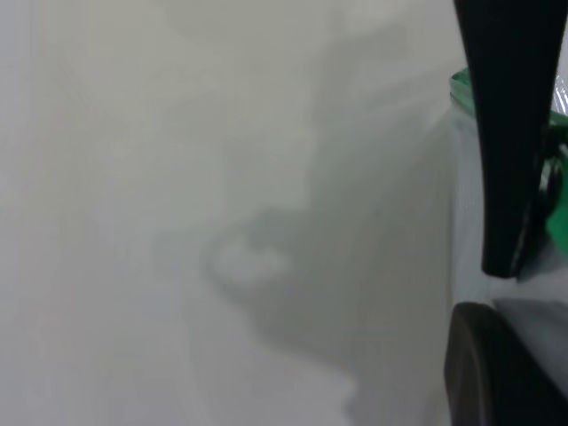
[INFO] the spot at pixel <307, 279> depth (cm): 31.3
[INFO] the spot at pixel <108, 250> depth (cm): 33.1
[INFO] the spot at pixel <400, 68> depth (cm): 36.4
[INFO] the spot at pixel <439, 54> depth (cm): 36.5
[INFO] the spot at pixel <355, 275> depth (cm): 31.1
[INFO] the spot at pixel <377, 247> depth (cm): 31.6
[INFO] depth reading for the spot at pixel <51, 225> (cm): 34.2
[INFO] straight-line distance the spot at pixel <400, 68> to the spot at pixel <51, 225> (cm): 24.6
